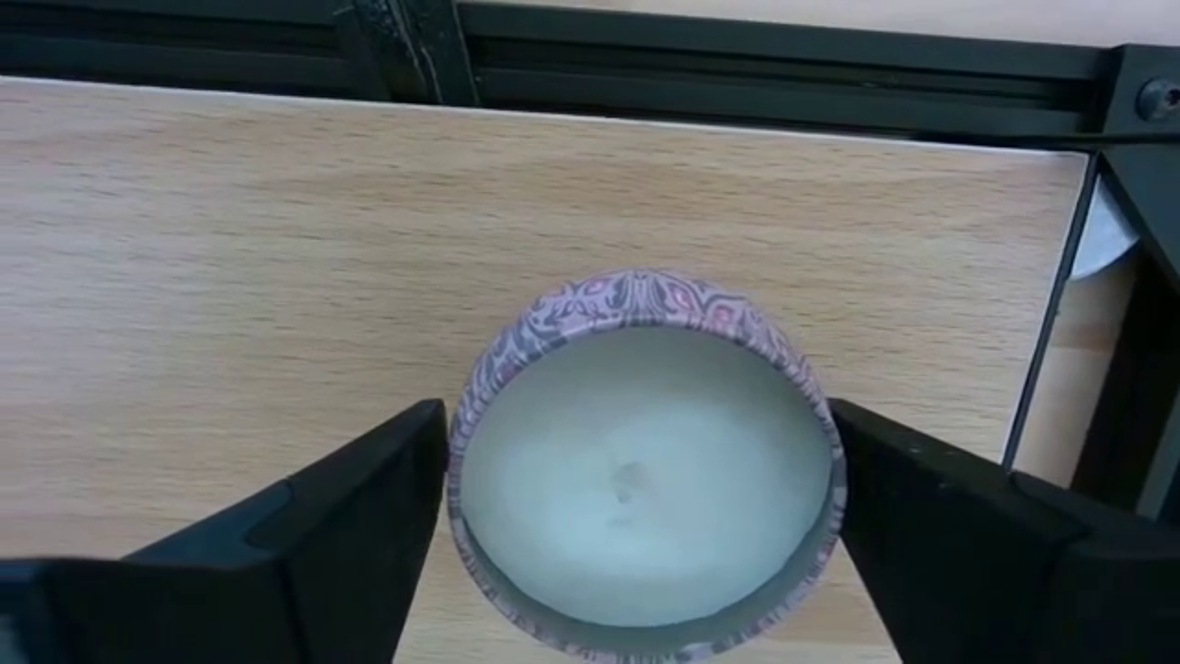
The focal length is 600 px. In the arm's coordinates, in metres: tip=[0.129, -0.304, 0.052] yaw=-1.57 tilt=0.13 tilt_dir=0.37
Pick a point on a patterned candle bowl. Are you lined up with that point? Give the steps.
Patterned candle bowl: pixel (649, 489)
Where the gripper would land: (645, 431)
Gap right in the picture ≈ 0.000 m
Gap up in the picture ≈ -0.003 m
Picture right, in the arm's axes = (cos(yaw), sin(yaw)) = (cos(-1.57), sin(-1.57)) = (0.001, -1.000)
Picture up, in the arm's axes = (-sin(yaw), cos(yaw)) = (1.000, 0.001)
Move = gap right * picture right + gap up * picture up = 0.000 * (0.001, -1.000) + (-0.003) * (1.000, 0.001) = (-0.003, 0.000) m
Target = tip + move = (0.129, -0.304) + (-0.003, 0.000) = (0.126, -0.304) m
Distance to move = sqrt((-0.003)^2 + 0.000^2) = 0.003 m
Lined up (within 0.02 m)? 0.003 < 0.02, so yes
